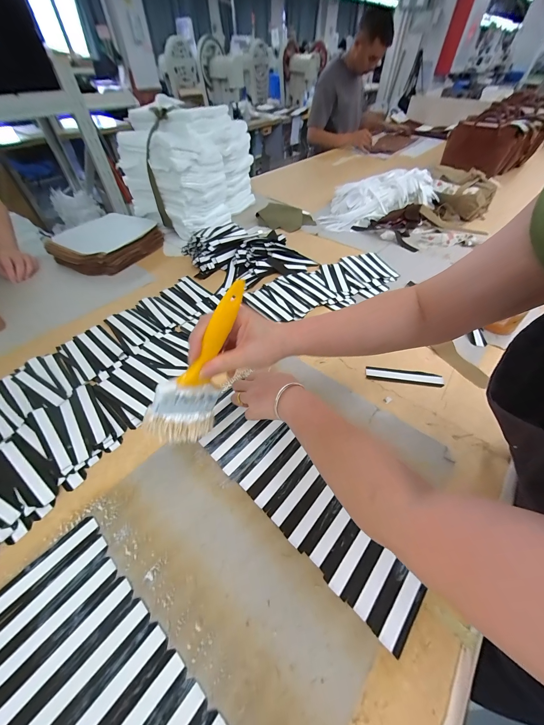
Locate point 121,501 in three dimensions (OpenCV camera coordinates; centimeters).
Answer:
(-21.1, 19.5, 36.2)

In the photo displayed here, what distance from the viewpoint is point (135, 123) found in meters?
0.719

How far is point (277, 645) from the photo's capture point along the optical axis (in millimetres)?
275

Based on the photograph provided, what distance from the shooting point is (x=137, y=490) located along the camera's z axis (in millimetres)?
370

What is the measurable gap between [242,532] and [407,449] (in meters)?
0.275

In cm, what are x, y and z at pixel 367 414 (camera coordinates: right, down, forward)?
(16.3, 8.9, 44.1)

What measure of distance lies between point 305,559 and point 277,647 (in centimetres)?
8.3

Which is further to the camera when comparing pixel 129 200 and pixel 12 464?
pixel 129 200

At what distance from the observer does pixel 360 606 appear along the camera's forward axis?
0.294 metres

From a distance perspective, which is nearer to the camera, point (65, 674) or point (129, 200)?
point (65, 674)

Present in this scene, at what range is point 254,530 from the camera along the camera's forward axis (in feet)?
1.118

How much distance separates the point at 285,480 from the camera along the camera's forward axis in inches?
15.04

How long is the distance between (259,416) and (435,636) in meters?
0.309

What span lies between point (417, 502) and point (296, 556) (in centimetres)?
20.0

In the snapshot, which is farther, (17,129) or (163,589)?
(17,129)

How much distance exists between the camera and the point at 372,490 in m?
0.219

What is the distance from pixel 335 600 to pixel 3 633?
366mm

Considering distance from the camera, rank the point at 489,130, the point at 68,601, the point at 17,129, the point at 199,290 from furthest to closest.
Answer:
1. the point at 17,129
2. the point at 489,130
3. the point at 199,290
4. the point at 68,601

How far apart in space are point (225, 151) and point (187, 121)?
5.73 inches

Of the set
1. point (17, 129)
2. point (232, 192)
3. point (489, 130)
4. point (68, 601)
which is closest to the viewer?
point (68, 601)

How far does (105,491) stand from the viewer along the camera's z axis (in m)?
0.372

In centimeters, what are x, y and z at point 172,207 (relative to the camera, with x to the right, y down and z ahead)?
(-29.5, -46.0, 77.0)

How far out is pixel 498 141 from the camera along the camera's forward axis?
1.059m
